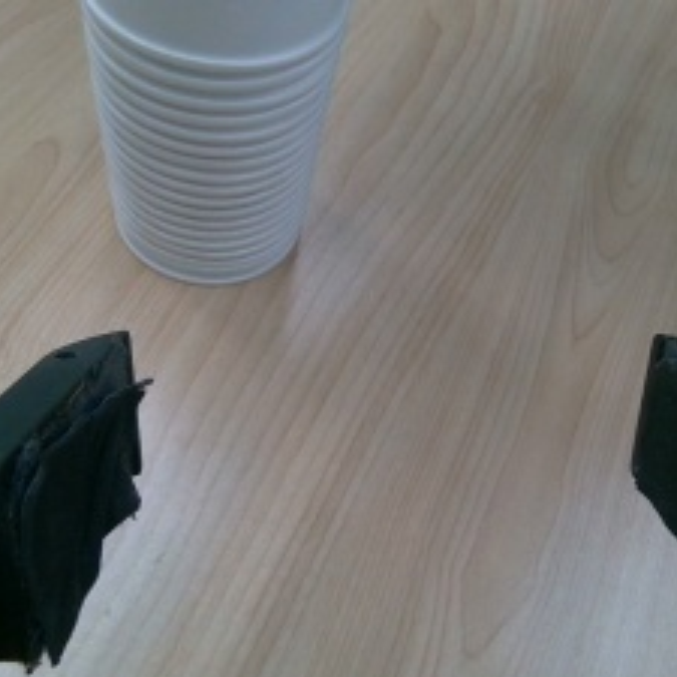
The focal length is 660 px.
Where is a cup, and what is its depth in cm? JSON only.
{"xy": [212, 67], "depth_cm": 16.0}
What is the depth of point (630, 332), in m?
0.262
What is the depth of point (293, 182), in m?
0.216
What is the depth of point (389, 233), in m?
0.266
